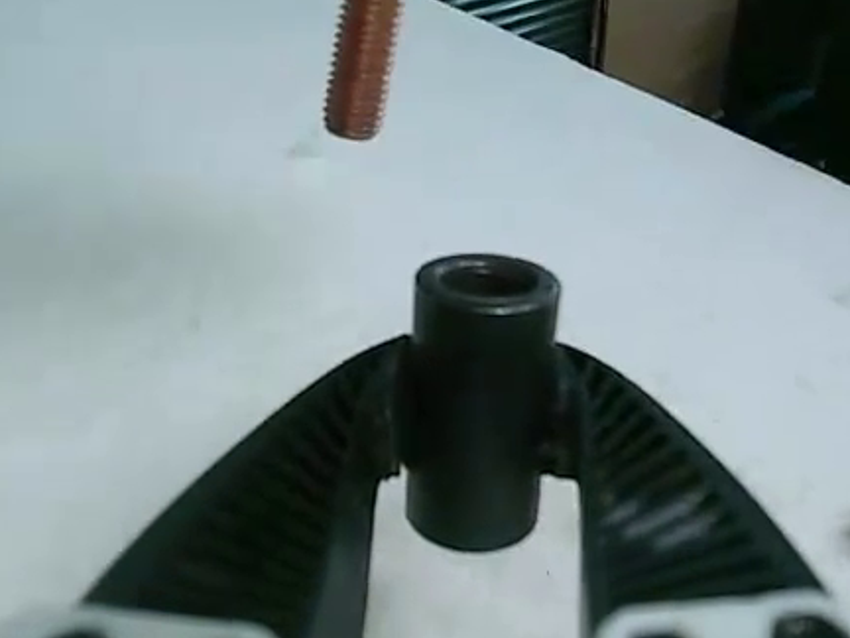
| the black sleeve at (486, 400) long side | 41 millimeters. |
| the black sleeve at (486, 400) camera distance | 118 millimeters. |
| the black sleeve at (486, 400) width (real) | 22 millimeters. |
